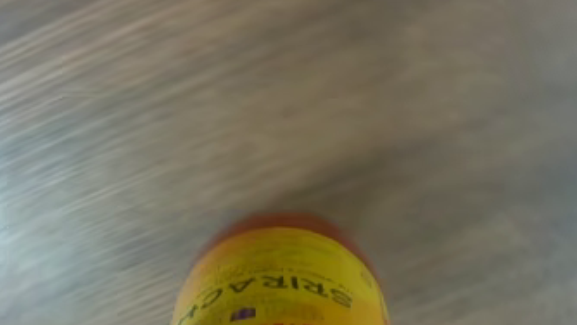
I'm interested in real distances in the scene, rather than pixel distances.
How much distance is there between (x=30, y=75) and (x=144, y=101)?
4.6cm

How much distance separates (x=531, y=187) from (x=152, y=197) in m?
0.15

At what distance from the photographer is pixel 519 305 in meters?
0.23

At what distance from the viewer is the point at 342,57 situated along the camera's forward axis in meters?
0.22

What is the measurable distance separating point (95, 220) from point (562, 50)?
19.5 cm

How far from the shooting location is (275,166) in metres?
0.22

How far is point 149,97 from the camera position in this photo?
0.22m

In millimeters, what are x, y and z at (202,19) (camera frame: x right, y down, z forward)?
(-33, -54, 216)

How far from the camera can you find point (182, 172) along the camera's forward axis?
22.3cm

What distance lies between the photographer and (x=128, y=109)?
8.64 inches

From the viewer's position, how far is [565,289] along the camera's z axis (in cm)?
23.0

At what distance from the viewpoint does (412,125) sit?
22.1 centimetres

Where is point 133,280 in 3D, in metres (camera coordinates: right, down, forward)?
(-0.064, 0.049, 0.228)

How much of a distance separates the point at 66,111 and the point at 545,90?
0.19 m

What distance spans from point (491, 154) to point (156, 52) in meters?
0.14

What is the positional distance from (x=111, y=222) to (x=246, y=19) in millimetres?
96

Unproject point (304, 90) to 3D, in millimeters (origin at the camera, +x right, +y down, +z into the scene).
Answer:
(6, -28, 219)

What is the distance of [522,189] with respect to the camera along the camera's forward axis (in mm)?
224
